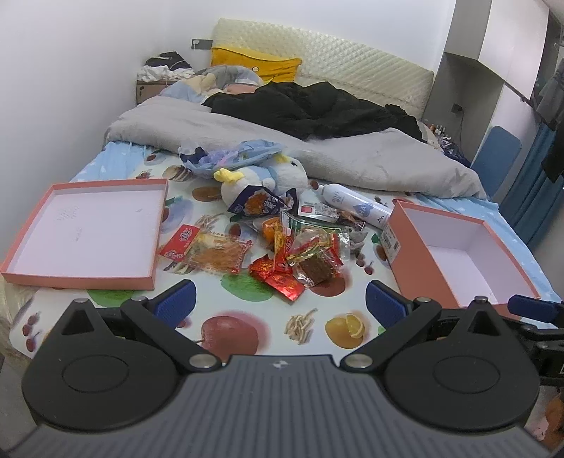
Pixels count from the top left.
Does the grey duvet at (247, 130) or the white spray bottle at (356, 206) sit farther from the camera?
Answer:
the grey duvet
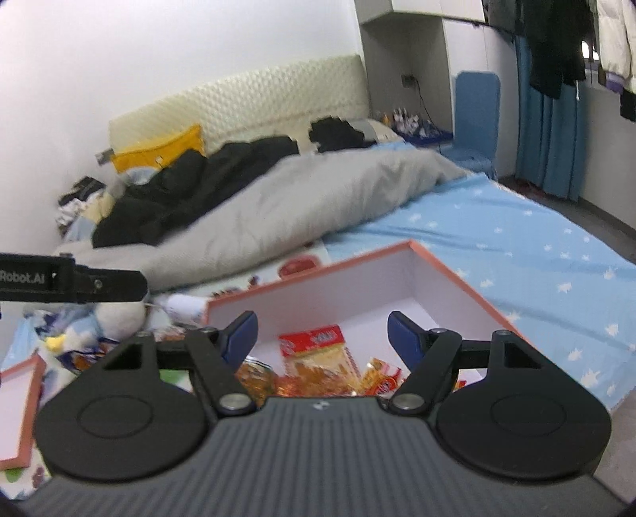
Does the spot at pixel (163, 86) or the spot at pixel (245, 269) sit farther from the camera?
Answer:
the spot at pixel (163, 86)
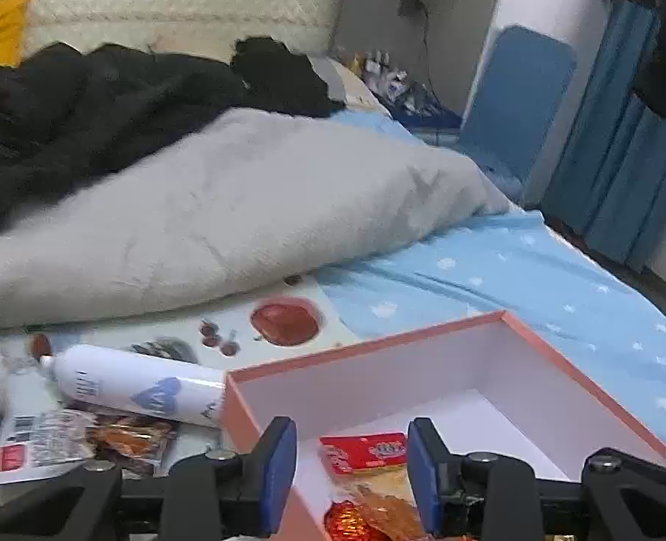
Does the pink box at (569, 374) or the bed at (576, 297) sit farther from the camera?
Answer:
the bed
